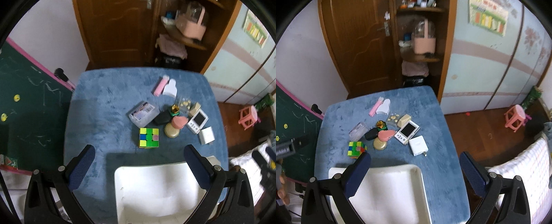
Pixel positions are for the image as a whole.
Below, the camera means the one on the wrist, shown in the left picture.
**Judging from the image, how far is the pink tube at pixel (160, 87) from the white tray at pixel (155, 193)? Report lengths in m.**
0.372 m

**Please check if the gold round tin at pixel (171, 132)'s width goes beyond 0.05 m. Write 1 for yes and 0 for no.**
0

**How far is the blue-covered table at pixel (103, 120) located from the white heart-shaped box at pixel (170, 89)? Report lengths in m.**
0.272 m

